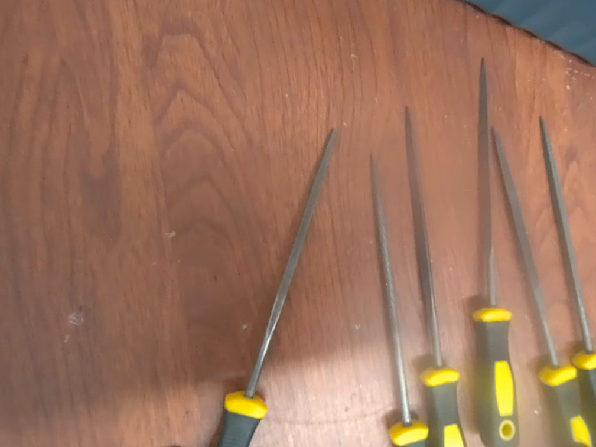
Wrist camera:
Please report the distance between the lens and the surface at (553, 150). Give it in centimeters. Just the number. 18.6
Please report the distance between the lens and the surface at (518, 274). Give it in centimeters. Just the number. 18.4
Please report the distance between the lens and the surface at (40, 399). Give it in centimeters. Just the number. 17.2
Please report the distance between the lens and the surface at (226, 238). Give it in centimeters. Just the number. 17.7
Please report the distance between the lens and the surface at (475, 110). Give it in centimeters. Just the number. 18.5
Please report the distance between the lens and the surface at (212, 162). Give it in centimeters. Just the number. 17.7
